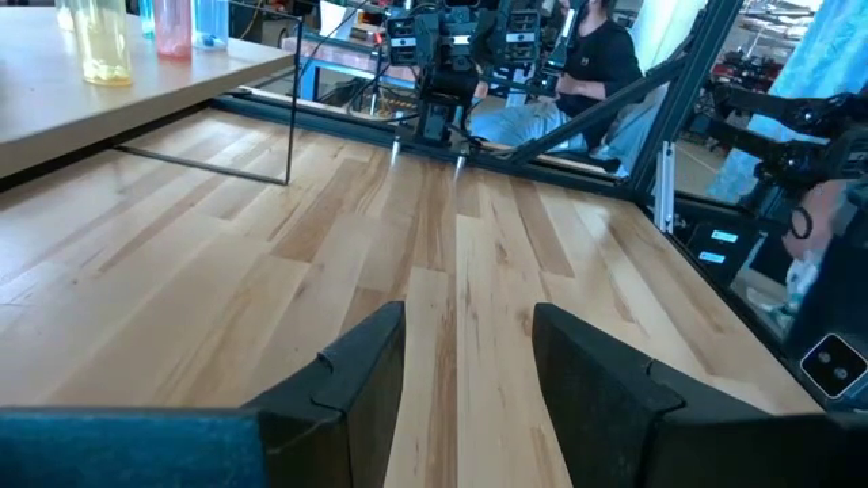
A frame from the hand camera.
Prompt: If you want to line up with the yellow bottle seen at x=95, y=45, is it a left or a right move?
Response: left

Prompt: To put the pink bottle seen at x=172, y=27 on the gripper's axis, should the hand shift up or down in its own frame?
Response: up

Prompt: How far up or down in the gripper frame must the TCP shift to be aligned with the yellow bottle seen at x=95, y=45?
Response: up by 3.0 inches

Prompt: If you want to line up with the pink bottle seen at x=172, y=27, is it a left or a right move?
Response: left

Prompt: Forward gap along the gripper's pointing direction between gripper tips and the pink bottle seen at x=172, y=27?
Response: about 9.5 inches

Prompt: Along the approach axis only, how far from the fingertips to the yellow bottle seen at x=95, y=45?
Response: about 5.8 inches

